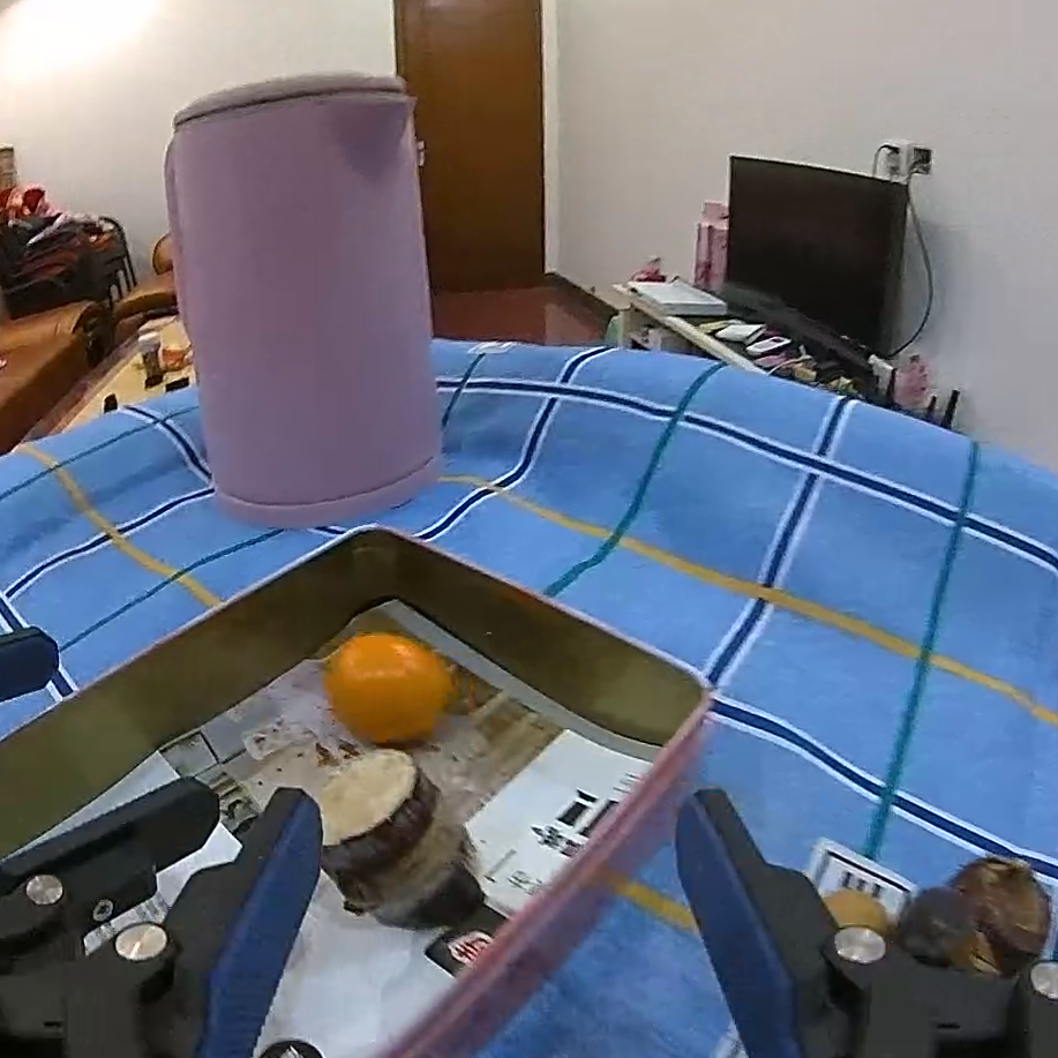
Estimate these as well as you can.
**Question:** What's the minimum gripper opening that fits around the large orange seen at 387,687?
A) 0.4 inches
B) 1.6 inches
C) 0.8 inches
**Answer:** B

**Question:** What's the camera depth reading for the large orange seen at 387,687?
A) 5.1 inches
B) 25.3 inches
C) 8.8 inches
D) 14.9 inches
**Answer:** C

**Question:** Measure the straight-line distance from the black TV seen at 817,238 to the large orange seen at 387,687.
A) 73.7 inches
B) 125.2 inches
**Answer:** A

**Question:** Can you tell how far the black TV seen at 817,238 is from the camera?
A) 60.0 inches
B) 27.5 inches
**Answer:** A

